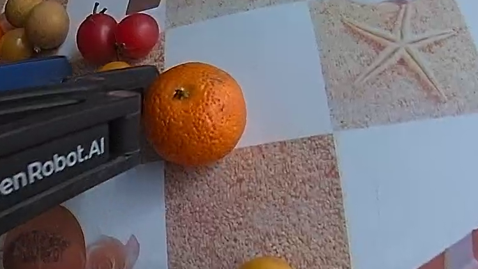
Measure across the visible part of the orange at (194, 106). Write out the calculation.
Real size ≈ 3.5 cm
Endpoints: (194, 62), (194, 165)
Apparent size = 165 − 62 = 103 px
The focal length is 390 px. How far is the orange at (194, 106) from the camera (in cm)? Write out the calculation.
Depth = focal length × real size / apparent size = 390 × 3.5 / 103 = 13.3 cm
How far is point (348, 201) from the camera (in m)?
0.132
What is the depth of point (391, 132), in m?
0.134
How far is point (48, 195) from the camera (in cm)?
6.9
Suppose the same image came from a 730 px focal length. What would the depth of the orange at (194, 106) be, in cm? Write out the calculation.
Depth = focal length × real size / apparent size = 730 × 3.5 / 103 = 24.8 cm
